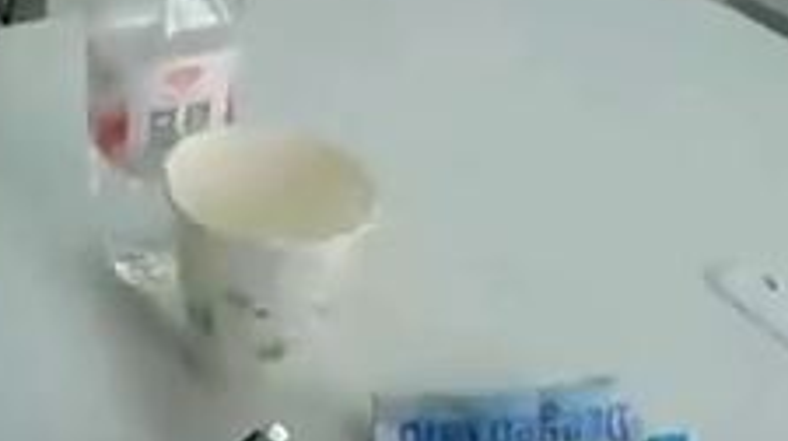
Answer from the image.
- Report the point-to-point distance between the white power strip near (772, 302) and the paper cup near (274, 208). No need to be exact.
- My estimate is 292 millimetres.
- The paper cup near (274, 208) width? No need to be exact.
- Maybe 56 millimetres.
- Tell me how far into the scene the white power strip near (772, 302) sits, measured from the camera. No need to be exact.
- Looks like 369 millimetres.
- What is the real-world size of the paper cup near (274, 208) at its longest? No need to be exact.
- Best guess, 84 millimetres.
